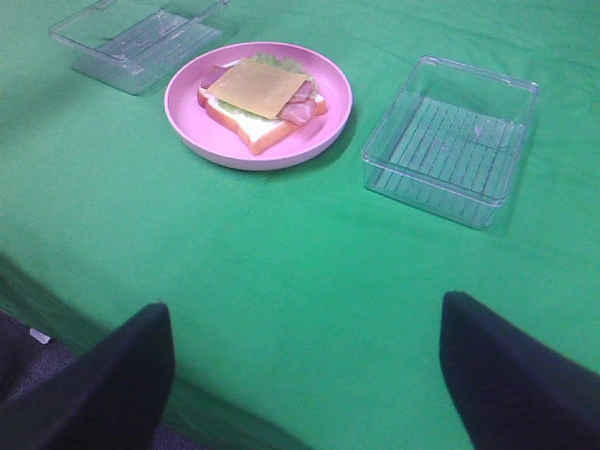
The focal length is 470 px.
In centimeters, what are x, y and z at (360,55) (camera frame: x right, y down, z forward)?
(8.0, -20.0, 61.8)

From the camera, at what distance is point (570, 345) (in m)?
0.367

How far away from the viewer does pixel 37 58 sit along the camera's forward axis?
0.599 meters

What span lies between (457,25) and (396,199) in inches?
13.76

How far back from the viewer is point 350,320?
14.84 inches

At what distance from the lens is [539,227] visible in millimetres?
440

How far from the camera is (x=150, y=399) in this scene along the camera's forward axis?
0.103 metres

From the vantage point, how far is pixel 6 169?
0.478 metres

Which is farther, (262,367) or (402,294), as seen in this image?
(402,294)

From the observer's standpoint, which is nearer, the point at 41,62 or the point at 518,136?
the point at 518,136

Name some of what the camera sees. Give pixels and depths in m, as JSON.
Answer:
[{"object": "plate", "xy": [192, 127], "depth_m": 0.512}]

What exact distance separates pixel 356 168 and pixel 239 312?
0.647 feet

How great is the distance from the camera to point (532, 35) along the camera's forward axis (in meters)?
0.655

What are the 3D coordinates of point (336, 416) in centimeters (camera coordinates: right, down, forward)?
(2.5, 14.7, 33.0)

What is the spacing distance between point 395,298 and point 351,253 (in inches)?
2.19

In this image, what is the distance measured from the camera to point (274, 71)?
1.773 feet

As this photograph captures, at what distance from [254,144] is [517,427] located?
419 millimetres

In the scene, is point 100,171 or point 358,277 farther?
point 100,171
